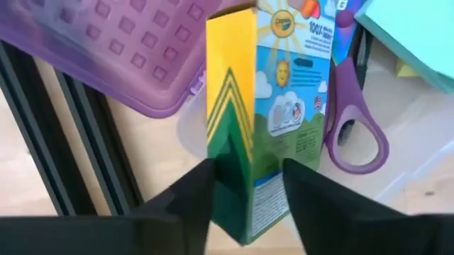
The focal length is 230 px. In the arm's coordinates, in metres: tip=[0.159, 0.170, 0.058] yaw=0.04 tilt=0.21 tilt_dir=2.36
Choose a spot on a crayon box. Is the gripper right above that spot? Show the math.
Crayon box: at (273, 114)
Spot straight below the gripper: (250, 169)
Error right in the picture ≈ 0.009 m
Error up in the picture ≈ 0.029 m
Picture right, in the arm's axes = (cos(yaw), sin(yaw)) = (cos(0.04), sin(0.04)) = (0.999, 0.040)
Picture up, in the arm's axes = (-sin(yaw), cos(yaw)) = (-0.040, 0.999)
Move = error right · picture right + error up · picture up = 0.009 · (0.999, 0.040) + 0.029 · (-0.040, 0.999) = (0.008, 0.029) m
New position = tip + move = (0.159, 0.170) + (0.008, 0.029) = (0.167, 0.199) m
Distance to move = √(0.008² + 0.029²) = 0.030 m
Lined up (within 0.02 m)? 0.030 ≥ 0.02, so no
